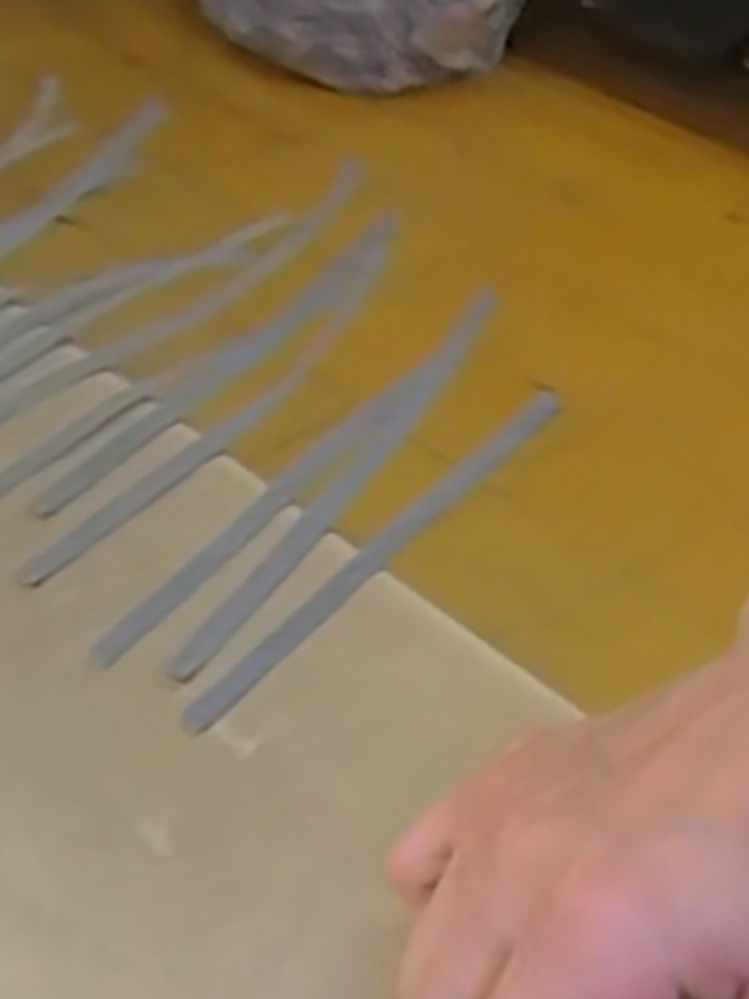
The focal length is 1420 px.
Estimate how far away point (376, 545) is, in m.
0.385
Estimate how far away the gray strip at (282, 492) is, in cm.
41.0
